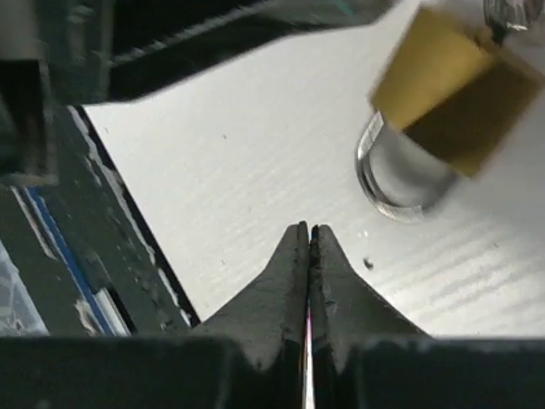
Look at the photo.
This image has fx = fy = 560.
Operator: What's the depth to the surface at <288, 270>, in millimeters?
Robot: 109
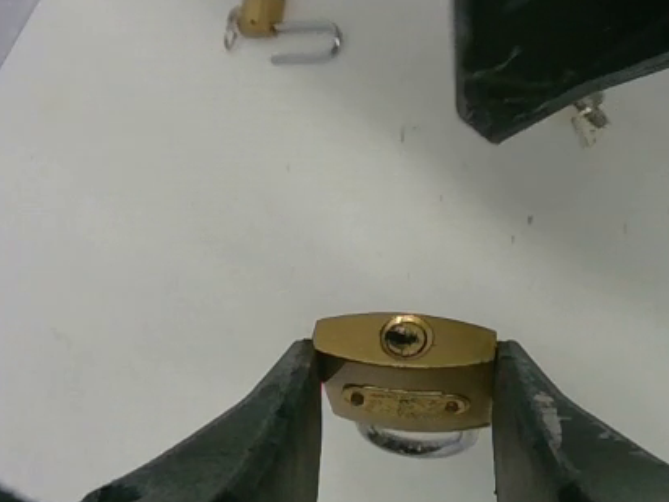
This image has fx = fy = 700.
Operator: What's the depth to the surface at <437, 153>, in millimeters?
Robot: 382
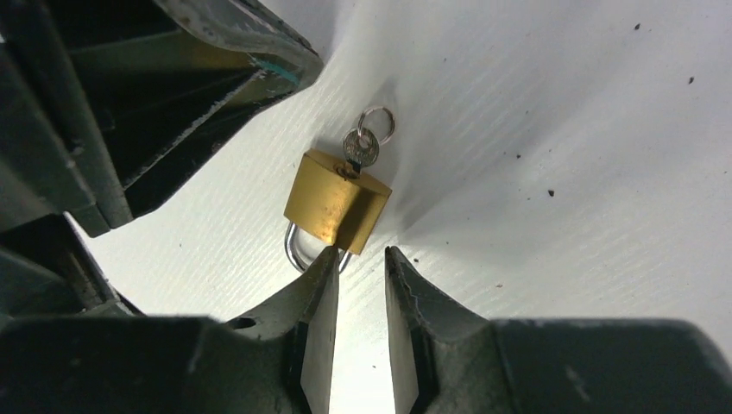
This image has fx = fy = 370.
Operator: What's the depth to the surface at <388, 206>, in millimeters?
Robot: 153
